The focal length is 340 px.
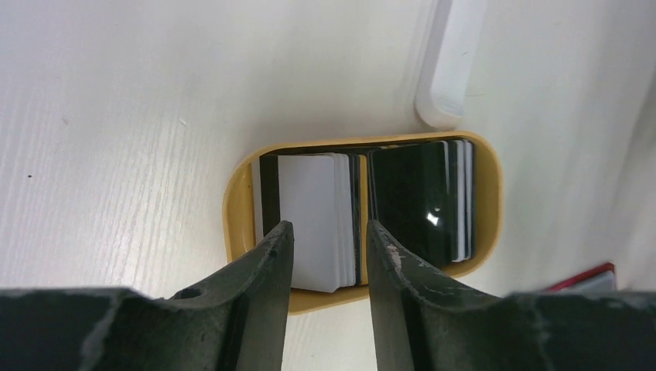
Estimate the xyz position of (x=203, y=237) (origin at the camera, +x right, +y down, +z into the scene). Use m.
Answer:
(-0.086, 0.034, 0.219)

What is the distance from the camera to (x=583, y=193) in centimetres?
32.4

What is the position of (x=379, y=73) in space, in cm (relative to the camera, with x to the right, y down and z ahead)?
(3.4, -8.3, 24.3)

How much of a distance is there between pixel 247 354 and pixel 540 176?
1.042ft

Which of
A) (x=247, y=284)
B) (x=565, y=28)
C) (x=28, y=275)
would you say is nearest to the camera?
(x=247, y=284)

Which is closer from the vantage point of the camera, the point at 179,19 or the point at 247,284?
the point at 247,284

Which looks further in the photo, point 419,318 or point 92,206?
point 92,206

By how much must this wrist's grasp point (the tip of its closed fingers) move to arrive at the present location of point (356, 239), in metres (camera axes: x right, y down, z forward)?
(0.017, 0.015, 0.064)

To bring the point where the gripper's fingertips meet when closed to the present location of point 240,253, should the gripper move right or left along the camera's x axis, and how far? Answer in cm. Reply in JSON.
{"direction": "left", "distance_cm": 5.9}

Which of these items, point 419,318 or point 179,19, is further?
point 179,19

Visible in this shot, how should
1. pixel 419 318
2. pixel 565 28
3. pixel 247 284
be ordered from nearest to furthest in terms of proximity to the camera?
pixel 419 318, pixel 247 284, pixel 565 28

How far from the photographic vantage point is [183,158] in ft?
0.688

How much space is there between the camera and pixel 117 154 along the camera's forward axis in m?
0.198

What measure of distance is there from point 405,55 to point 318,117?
83mm

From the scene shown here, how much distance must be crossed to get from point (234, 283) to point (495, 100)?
0.892ft

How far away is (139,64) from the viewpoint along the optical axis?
196 mm

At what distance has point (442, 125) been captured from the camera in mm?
236

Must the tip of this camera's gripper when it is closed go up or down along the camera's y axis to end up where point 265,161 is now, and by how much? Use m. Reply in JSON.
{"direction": "up", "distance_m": 0.034}

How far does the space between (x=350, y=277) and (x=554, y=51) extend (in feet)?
0.878

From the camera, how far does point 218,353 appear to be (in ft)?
0.178

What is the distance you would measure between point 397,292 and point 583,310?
0.152 ft

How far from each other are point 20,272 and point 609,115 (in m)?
0.484

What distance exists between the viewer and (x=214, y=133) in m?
0.214

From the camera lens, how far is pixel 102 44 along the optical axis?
0.189 meters

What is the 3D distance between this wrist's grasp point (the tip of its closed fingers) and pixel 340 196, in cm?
5.8

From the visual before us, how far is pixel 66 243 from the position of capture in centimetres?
19.5

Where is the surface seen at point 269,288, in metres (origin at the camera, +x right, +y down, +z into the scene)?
(-0.017, 0.027, 0.088)
